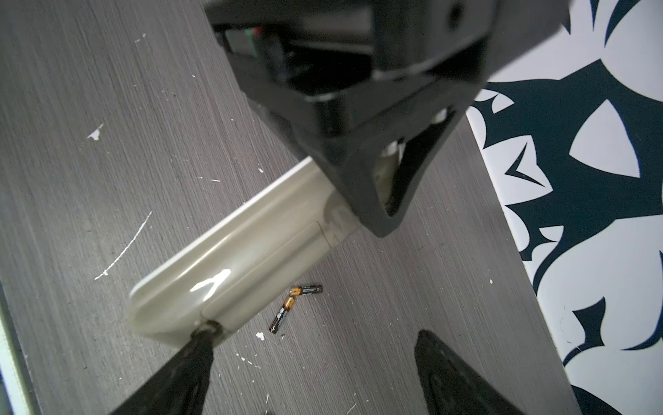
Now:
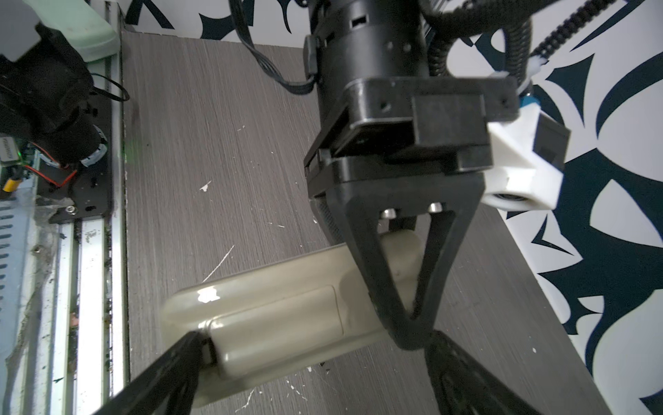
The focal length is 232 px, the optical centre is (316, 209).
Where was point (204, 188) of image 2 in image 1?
[94, 135]
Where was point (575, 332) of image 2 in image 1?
[529, 258]
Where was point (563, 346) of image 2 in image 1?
[516, 273]
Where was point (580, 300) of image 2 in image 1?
[541, 230]
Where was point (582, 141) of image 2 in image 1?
[585, 50]
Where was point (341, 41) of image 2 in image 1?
moved
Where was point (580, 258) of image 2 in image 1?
[550, 190]
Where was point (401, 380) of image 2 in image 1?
[361, 331]
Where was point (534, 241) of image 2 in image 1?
[507, 172]
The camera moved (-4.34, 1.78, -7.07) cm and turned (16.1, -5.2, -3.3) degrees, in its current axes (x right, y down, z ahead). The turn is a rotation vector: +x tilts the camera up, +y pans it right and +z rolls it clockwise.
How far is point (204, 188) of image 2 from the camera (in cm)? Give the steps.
Match in image 1: (94, 135)
Lens distortion: small
Without the rotation = (94, 135) rotated by (-16.1, 5.2, 3.3) degrees = (143, 195)
Disparity in x = 143 − 204 = -61 px
Pixels from centre = 143 − 316 = -173 px
Depth = (focal length × move right − pixels from centre × move ahead) / disparity = (232 × (-4.34) − (-173) × (-7.07)) / (-61) = (-1006.88 − 1223.11) / (-61) = -2229.99 / (-61) = 36.6 cm
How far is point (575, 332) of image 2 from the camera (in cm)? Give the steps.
Match in image 1: (529, 258)
Lens distortion: small, but non-square pixels can throw off triangulation
Depth by eye ≈ 47.3 cm
